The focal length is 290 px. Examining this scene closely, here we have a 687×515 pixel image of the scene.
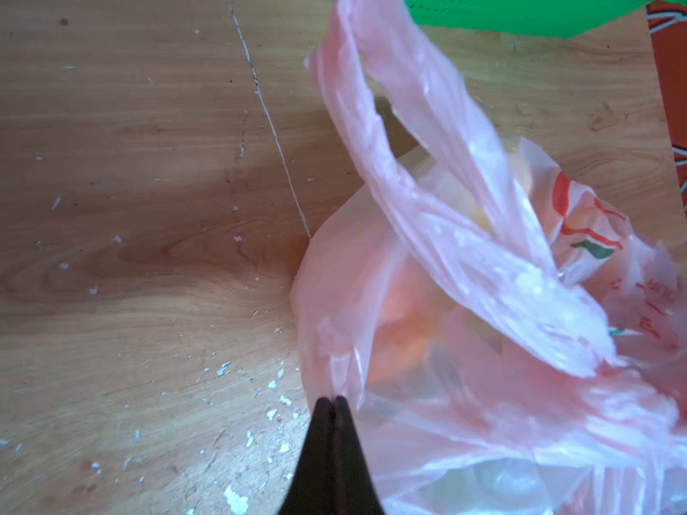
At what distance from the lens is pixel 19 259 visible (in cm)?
13.9

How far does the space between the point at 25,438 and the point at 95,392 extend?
32 mm

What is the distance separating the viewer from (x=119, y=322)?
155 mm

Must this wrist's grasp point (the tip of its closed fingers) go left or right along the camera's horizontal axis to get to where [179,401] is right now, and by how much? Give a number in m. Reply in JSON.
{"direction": "left", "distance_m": 0.090}

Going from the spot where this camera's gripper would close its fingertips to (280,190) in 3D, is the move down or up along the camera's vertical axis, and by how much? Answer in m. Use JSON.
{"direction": "up", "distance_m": 0.091}

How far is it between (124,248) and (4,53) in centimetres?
11.0

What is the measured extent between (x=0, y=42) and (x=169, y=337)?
0.169 m

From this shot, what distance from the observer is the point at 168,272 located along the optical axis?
0.545 feet

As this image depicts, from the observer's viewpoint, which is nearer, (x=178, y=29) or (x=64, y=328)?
(x=64, y=328)

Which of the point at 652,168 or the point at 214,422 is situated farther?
the point at 652,168

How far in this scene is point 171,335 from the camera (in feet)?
0.543

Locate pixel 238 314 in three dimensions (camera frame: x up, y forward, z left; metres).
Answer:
(-0.034, 0.181, 0.067)

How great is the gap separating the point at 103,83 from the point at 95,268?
9.9 cm

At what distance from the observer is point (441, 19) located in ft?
0.792

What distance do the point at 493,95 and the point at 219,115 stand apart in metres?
0.255

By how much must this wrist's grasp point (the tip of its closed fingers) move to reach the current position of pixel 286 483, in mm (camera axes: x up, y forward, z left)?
(-88, 94, 32)

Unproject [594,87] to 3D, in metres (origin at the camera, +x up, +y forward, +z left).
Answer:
(0.190, 0.355, -0.299)

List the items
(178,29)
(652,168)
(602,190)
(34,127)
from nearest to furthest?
(34,127)
(178,29)
(602,190)
(652,168)

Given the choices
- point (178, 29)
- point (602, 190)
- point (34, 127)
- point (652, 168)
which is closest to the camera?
point (34, 127)

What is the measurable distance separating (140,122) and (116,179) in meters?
0.035

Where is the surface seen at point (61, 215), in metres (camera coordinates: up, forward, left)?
(0.021, 0.146, 0.151)

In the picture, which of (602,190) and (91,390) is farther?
(602,190)

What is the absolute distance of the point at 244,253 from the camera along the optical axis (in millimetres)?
184

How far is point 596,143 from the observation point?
0.349 m

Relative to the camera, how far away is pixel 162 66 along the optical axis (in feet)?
0.551

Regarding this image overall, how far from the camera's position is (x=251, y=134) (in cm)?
18.8

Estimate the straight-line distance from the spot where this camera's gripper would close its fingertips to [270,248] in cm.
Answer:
11.8
